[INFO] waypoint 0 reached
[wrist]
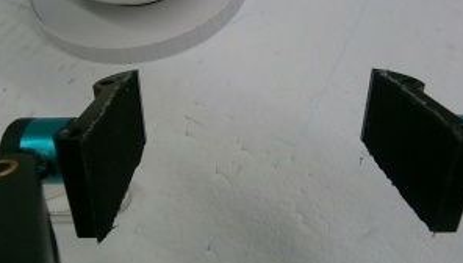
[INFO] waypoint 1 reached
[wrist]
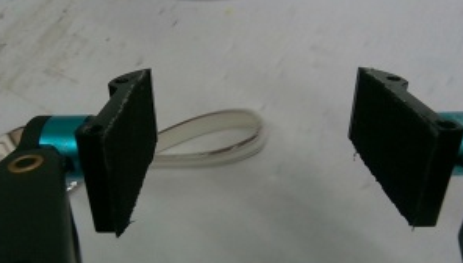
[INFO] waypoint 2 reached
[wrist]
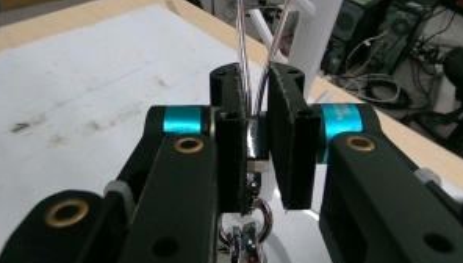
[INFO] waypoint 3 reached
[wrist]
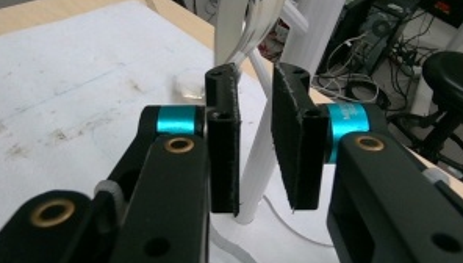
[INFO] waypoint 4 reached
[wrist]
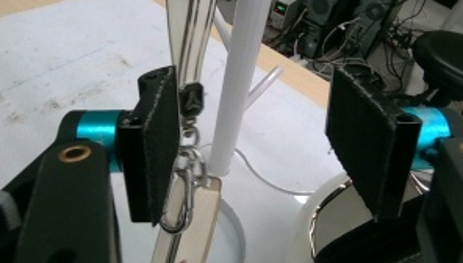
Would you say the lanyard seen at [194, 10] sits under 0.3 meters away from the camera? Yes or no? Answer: yes
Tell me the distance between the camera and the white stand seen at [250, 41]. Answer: 0.21 meters
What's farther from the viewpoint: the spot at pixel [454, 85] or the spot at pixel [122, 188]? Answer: the spot at pixel [454, 85]
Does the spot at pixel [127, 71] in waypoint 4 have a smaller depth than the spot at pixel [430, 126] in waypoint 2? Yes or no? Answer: yes
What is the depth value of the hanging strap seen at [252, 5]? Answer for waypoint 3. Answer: 0.12 meters
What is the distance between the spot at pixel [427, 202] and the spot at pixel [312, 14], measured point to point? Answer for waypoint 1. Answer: 0.13 meters
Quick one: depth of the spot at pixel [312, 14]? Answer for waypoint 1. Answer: 0.18 meters
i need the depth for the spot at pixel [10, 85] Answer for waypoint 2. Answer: 0.38 meters
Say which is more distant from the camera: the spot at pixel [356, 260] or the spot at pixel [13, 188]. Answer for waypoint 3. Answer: the spot at pixel [13, 188]
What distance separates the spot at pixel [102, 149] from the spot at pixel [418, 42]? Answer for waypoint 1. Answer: 0.16 meters
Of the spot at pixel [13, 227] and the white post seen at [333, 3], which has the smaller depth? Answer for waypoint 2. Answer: the white post seen at [333, 3]
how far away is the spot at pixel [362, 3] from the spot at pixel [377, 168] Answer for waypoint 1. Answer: 0.12 meters
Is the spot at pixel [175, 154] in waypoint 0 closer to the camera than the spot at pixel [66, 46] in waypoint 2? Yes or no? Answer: yes
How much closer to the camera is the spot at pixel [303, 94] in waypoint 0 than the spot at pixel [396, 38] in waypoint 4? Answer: 1.59 meters
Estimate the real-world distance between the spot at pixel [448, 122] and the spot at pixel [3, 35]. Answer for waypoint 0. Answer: 0.28 meters
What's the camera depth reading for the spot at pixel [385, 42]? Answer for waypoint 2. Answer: 1.55 meters
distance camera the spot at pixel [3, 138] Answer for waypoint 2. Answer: 0.33 meters
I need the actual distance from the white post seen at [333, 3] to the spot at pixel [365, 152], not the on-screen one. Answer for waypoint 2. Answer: 0.13 meters
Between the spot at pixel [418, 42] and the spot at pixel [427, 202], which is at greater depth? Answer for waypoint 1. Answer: the spot at pixel [418, 42]
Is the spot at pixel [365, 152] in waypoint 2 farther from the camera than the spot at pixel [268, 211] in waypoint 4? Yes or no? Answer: no
